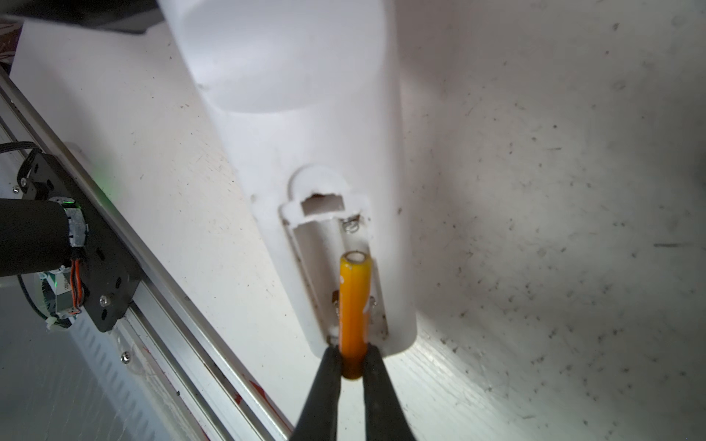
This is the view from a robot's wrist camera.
To drag a selection box from the center of the battery near (355,301) to the center of the remote control in top-origin pixel coordinates, would the y displacement be positive or negative?
negative
Scrolling through this picture from its lower end, which of the remote control or the battery near (355,301) do you come across first?
the battery
